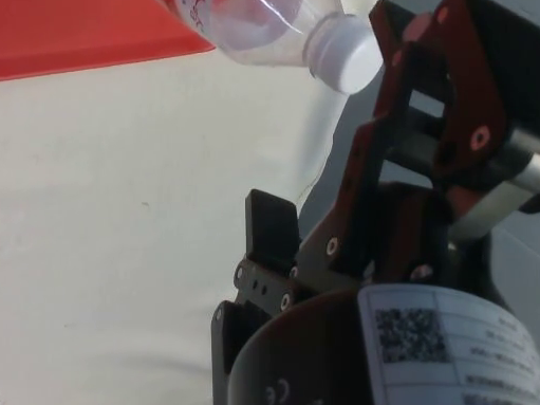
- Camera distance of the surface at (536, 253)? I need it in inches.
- about 53.1 inches
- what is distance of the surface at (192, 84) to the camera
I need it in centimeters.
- about 57.4 centimeters
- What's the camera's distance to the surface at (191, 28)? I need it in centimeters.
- about 33.4 centimeters
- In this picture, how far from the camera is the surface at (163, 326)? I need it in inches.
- about 31.9 inches
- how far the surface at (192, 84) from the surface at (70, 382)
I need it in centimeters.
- about 39.2 centimeters
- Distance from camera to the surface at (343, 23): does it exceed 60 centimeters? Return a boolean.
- false
